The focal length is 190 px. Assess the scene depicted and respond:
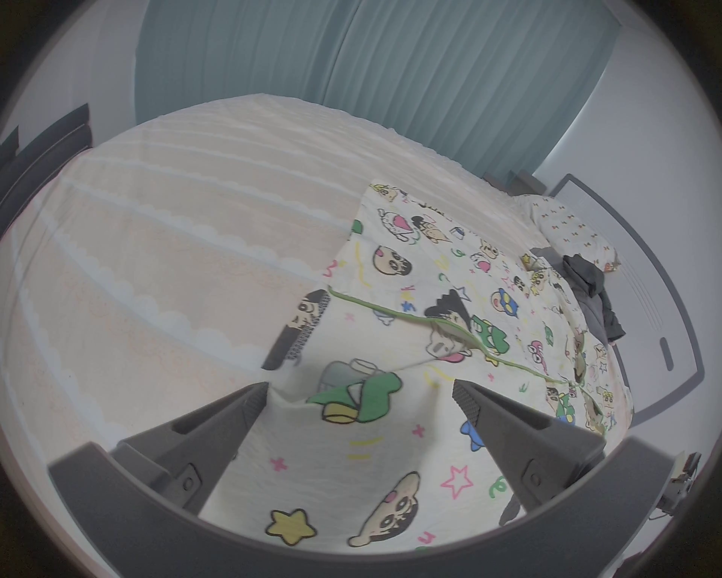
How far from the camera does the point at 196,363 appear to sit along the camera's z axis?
0.086 m

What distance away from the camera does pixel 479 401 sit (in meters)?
0.068

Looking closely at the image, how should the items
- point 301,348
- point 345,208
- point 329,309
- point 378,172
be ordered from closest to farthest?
point 301,348
point 329,309
point 345,208
point 378,172

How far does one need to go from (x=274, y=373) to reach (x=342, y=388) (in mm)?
39

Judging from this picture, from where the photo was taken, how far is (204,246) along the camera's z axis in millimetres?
129

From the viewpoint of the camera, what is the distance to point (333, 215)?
203 millimetres

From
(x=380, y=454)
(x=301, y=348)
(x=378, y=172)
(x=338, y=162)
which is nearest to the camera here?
(x=380, y=454)

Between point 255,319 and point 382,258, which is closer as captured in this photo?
point 255,319

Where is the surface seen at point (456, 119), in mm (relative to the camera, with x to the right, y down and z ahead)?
(643, -1133, 952)

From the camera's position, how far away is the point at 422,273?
188mm

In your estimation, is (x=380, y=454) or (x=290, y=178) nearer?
(x=380, y=454)

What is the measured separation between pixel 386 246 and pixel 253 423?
18.2 centimetres

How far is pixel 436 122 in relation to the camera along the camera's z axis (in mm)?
993

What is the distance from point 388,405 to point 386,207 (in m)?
0.234

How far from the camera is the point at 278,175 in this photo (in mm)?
217

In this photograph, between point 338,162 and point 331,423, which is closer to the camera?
point 331,423

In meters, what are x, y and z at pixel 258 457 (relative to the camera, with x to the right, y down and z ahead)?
(-0.048, 0.079, 0.067)

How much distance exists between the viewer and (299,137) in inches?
13.04

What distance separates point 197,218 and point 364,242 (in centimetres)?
15.8

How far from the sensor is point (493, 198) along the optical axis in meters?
0.687

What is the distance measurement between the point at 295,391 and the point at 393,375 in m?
0.056

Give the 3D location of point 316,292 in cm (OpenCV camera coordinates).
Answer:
(-3.1, 0.2, 13.8)

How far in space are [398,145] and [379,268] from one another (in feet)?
2.045
